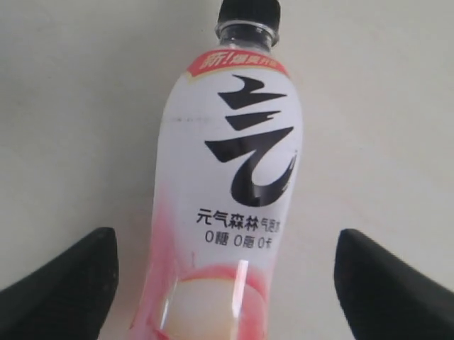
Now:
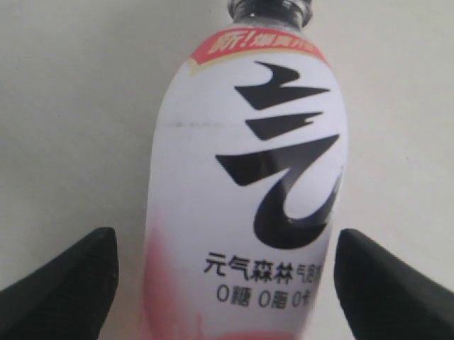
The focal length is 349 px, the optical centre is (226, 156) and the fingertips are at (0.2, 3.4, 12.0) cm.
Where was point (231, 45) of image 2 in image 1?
[216, 63]
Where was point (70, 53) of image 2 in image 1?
[92, 65]
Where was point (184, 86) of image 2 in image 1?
[182, 92]
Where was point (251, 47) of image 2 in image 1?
[230, 64]
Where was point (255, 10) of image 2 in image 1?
[235, 35]
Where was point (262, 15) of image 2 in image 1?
[241, 38]
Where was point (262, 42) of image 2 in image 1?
[238, 61]
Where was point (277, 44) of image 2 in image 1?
[249, 62]
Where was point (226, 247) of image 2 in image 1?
[211, 205]
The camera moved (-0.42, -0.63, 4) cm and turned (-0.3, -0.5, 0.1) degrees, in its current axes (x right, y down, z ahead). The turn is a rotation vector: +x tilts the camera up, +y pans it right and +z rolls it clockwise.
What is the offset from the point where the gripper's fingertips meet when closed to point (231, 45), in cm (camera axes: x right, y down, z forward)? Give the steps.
In image 1: (216, 63)
Lens distortion: small
Without the rotation = (216, 63) rotated by (0.3, 0.5, -0.1) degrees = (219, 61)
Disparity in y = 61 - 45 = 16 px
Pixels from centre = 61 - 156 = -95 px
Depth = (focal length × move down - pixels from centre × move ahead) / disparity = (349 × (-0.63) - (-95) × 4) / 16 = (-219.87 - (-380)) / 16 = 160.13 / 16 = 10.0 cm
Right of the camera = (x - centre x) × depth / focal length = (231 - 226) × 10.0 / 349 = 0.1 cm
Down from the camera = (y - centre y) × depth / focal length = (45 - 156) × 10.0 / 349 = -3.2 cm
From the fingertips = (right, down, depth) - fingertips = (0.1, -3.2, 10.0) - (0.2, 3.4, 12.0) = (-0.1, -6.6, -2.0) cm
Between the fingers? no
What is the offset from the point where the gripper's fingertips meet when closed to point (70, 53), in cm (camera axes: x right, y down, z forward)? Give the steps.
In image 1: (92, 65)
Lens distortion: small
Without the rotation = (92, 65) rotated by (0.3, 0.5, -0.1) degrees = (95, 64)
Disparity in x = 95 - 70 = 25 px
Pixels from centre = 95 - 226 = -131 px
Depth = (focal length × move right - pixels from centre × move ahead) / disparity = (349 × (-0.42) - (-131) × 4) / 25 = (-146.58 - (-524)) / 25 = 377.42 / 25 = 15.1 cm
Right of the camera = (x - centre x) × depth / focal length = (70 - 226) × 15.1 / 349 = -6.7 cm
Down from the camera = (y - centre y) × depth / focal length = (53 - 156) × 15.1 / 349 = -4.5 cm
From the fingertips = (right, down, depth) - fingertips = (-6.7, -4.5, 15.1) - (0.2, 3.4, 12.0) = (-6.9, -7.9, 3.1) cm
Between the fingers? no
